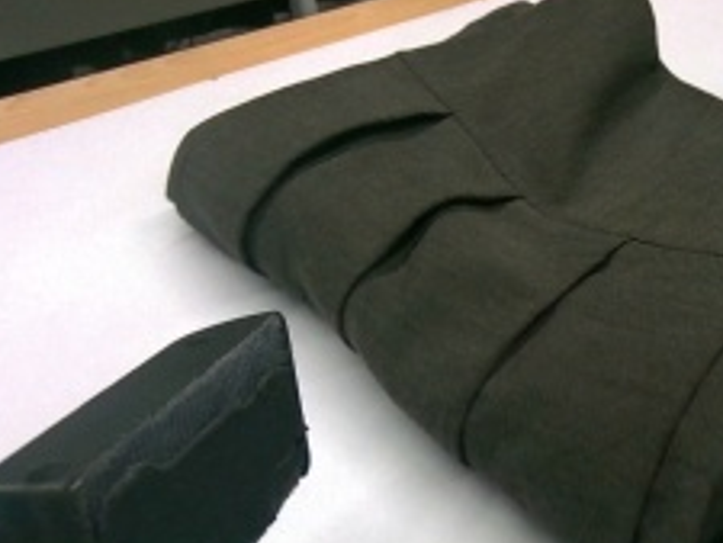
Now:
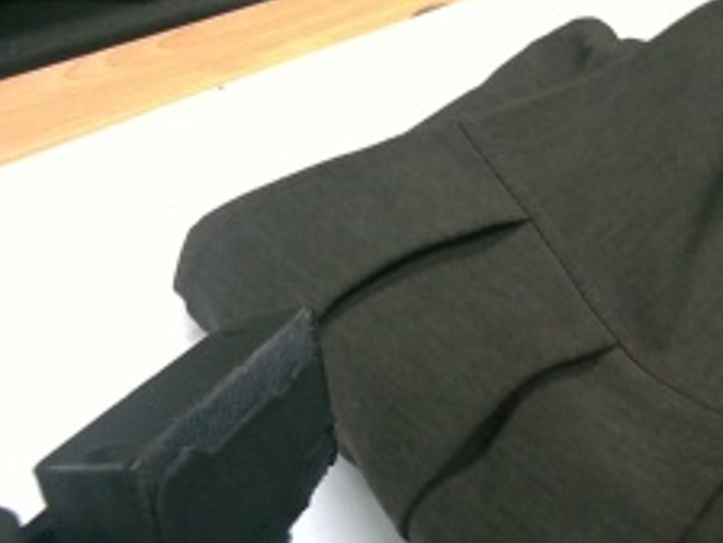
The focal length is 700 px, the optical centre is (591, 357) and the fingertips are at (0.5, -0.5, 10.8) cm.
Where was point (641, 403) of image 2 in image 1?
[535, 229]
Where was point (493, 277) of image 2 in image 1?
[420, 152]
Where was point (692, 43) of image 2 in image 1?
out of view
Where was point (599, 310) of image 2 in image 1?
[506, 173]
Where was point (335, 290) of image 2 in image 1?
[290, 157]
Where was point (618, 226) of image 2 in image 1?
[526, 119]
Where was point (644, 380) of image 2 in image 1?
[539, 218]
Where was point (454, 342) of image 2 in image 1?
[384, 189]
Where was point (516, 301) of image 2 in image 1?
[435, 162]
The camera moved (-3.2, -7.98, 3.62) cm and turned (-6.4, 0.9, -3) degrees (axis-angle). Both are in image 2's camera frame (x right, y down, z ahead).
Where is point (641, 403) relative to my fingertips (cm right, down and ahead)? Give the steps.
Match in image 1: (535, 229)
Lens distortion: small
Without the rotation = (535, 229) rotated by (6.4, -0.9, 3) degrees = (531, 143)
Shift in y = 143 - 403 = -260 px
Pixels from centre = 143 - 357 = -214 px
Depth = (focal length · move down - pixels from centre · move ahead) / shift = (700 · (-7.98) - (-214) · 3.62) / (-260) = (-5586 - (-774.68)) / (-260) = -4811.32 / (-260) = 18.5 cm
Right of the camera = (x - centre x) · depth / focal length = (641 - 591) · 18.5 / 700 = 1.3 cm
Down from the camera = (y - centre y) · depth / focal length = (403 - 357) · 18.5 / 700 = 1.2 cm
Offset = (right, down, depth) - fingertips = (1.3, 1.2, 18.5) - (0.5, -0.5, 10.8) = (0.8, 1.7, 7.7) cm
Would closing now pinch that exact spot? no
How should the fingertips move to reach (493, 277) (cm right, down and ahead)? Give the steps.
Match in image 1: (420, 152)
Lens distortion: small
Without the rotation = (420, 152) rotated by (6.4, -0.9, 3) degrees = (415, 53)
Shift in y = 53 - 277 = -224 px
Pixels from centre = 53 - 357 = -304 px
Depth = (focal length · move down - pixels from centre · move ahead) / shift = (700 · (-7.98) - (-304) · 3.62) / (-224) = (-5586 - (-1100.48)) / (-224) = -4485.52 / (-224) = 20.0 cm
Right of the camera = (x - centre x) · depth / focal length = (493 - 591) · 20.0 / 700 = -2.8 cm
Down from the camera = (y - centre y) · depth / focal length = (277 - 357) · 20.0 / 700 = -2.3 cm
Offset = (right, down, depth) - fingertips = (-2.8, -2.3, 20.0) - (0.5, -0.5, 10.8) = (-3.3, -1.8, 9.2) cm
Would closing now pinch that exact spot? no
